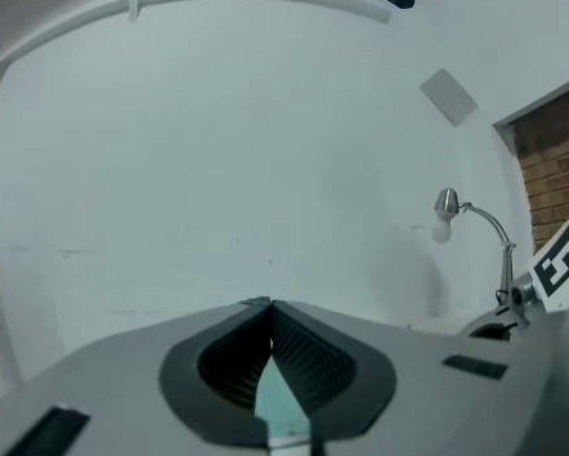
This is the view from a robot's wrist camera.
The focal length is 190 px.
Prompt: Please tell me the depth of pixel x=222, y=44 as seen from the camera.
(A) 47.5 cm (B) 15.9 cm (C) 27.5 cm
Response: (A)

Prompt: what is distance of pixel x=139, y=137 to the camera
(A) 25.8 cm (B) 16.0 cm (C) 41.7 cm
Response: (C)

Prompt: Find the real distance, not the image one, between pixel x=382, y=208 and pixel x=216, y=94.
(A) 58.3 cm (B) 28.2 cm
Response: (A)

